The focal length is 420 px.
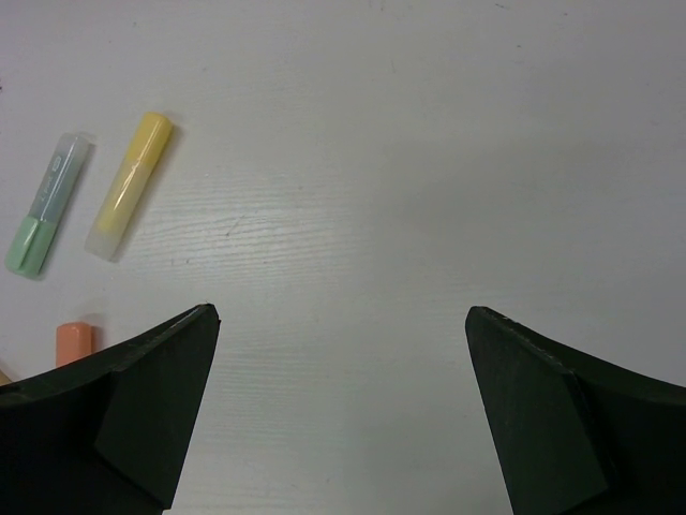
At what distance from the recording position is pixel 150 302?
0.31m

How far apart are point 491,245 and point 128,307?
0.863ft

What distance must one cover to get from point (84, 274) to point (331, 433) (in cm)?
22.2

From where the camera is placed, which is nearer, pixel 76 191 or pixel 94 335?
pixel 94 335

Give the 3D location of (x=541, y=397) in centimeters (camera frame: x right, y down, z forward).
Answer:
(4.4, 3.1, 9.1)

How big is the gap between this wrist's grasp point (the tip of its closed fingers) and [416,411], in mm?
150

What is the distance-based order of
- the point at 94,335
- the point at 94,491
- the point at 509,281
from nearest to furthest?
the point at 94,491
the point at 509,281
the point at 94,335

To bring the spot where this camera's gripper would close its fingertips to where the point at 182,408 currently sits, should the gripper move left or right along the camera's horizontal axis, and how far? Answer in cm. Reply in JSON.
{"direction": "left", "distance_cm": 4.5}

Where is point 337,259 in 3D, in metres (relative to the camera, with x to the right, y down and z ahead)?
(-0.001, 0.002, 0.294)

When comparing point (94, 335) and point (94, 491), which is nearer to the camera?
point (94, 491)

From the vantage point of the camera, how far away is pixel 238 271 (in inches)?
11.93

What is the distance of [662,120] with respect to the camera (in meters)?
0.28

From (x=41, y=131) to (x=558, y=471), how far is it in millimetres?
426

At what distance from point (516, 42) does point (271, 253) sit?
0.23 m

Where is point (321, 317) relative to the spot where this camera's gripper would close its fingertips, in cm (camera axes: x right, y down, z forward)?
(-1.2, 2.1, 13.9)

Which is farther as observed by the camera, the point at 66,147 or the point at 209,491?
the point at 66,147

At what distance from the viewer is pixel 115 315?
0.31 m

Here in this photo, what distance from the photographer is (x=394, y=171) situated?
0.30 meters

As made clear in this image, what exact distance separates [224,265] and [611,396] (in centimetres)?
27.0

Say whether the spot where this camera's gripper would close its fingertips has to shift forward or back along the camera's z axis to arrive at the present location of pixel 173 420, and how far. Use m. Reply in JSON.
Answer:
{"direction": "back", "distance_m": 0.036}

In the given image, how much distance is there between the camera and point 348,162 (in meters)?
0.31

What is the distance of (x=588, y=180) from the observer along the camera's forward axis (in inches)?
10.95

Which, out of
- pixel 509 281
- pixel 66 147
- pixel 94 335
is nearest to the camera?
pixel 509 281

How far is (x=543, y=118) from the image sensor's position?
29.0 centimetres

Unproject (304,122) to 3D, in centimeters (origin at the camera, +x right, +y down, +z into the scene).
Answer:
(-2.6, -10.0, 31.7)

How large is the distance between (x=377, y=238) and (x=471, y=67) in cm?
14.4

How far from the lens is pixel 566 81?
0.29m
